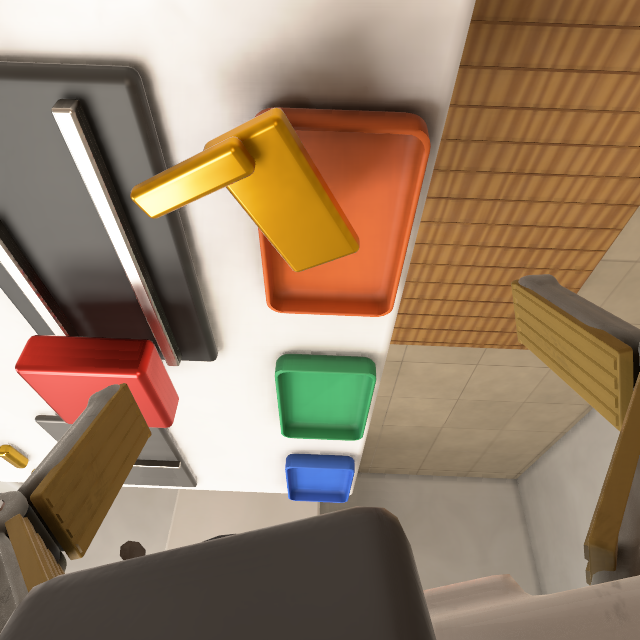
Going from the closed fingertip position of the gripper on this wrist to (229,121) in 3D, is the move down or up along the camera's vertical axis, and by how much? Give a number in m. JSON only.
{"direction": "up", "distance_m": 0.107}

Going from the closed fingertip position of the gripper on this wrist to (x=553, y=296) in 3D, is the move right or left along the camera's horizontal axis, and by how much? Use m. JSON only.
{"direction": "right", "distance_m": 0.071}

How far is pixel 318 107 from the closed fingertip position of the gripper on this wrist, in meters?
0.12

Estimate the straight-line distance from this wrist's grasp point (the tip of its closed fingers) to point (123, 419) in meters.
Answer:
0.07

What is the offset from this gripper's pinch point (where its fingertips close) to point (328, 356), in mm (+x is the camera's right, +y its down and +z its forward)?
(6, 14, 190)

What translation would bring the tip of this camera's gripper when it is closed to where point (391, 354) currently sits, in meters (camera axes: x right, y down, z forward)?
(0.281, 0.120, 1.635)

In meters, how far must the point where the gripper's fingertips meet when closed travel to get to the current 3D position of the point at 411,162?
0.11

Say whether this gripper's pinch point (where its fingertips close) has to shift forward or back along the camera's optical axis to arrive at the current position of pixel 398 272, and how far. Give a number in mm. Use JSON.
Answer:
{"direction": "forward", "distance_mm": 91}

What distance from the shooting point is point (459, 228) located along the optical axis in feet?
4.11

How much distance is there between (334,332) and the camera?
342 mm

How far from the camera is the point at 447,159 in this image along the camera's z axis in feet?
3.57

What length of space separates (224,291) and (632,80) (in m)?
1.04

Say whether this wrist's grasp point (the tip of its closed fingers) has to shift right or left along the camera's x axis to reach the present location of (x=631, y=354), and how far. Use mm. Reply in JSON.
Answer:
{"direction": "right", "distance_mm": 73}

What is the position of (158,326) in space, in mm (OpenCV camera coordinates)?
(-107, 4, 306)

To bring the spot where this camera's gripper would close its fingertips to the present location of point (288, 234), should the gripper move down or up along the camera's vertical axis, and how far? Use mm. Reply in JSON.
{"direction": "up", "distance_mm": 51}

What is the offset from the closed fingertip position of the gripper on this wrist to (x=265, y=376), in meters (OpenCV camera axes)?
(-0.047, 0.034, 0.224)

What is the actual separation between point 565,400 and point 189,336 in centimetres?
212.2

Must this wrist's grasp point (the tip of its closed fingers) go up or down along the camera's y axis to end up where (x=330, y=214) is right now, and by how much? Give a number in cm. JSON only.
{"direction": "up", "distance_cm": 5.8}

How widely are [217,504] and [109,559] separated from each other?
1.01 metres

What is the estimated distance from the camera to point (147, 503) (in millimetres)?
2738
